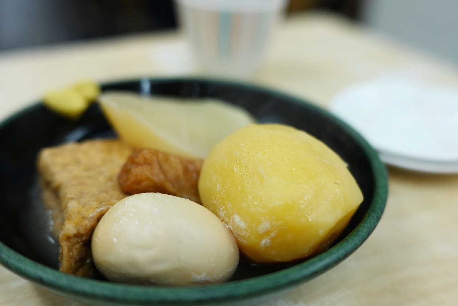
Q: Measure the fried tofu slice at <80, 194> to the boiled potato at <278, 191>, straight line.
A: 8.6 centimeters
Q: Estimate depth: the fried tofu slice at <80, 194>.
A: 24.2 centimeters
Q: Roughly how far is the point at <20, 262> from the yellow mustard dab at <72, 98> in the actual scene?
A: 13.1 centimeters
Q: The yellow mustard dab at <72, 98> — depth?
A: 30.7 centimeters
Q: what depth is the boiled potato at <278, 191> at
A: 21.8 centimeters
